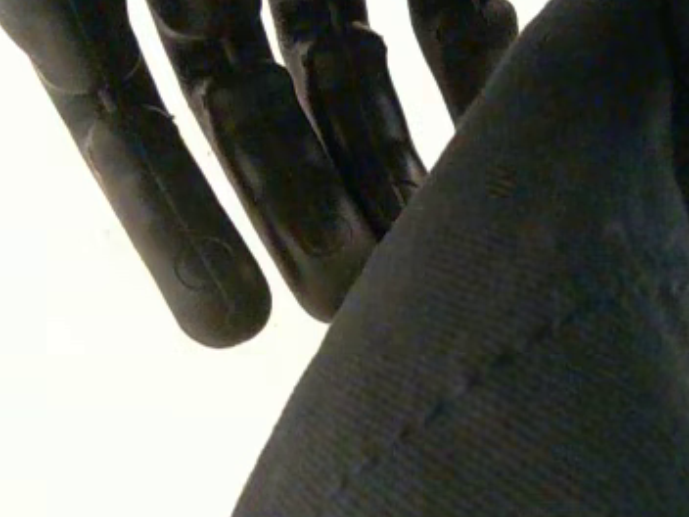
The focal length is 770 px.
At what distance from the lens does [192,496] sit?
736 mm

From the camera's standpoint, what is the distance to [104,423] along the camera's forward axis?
716 mm

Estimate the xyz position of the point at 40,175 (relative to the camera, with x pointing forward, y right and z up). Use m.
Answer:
(0.719, -0.267, 0.072)

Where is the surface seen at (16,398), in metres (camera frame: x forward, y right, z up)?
(0.693, -0.285, -0.124)

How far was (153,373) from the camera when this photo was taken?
2.414 ft

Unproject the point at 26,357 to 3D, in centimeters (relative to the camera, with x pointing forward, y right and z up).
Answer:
(69.9, -27.8, -8.8)

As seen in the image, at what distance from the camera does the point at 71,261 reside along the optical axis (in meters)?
0.72

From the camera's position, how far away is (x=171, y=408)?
73.7 centimetres

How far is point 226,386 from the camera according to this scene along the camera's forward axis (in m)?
0.76

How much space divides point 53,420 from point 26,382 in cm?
4.0

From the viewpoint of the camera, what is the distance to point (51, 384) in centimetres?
70.4

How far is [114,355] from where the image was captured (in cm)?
72.5

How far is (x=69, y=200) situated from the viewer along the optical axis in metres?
0.73

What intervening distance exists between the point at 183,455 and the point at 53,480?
0.11m
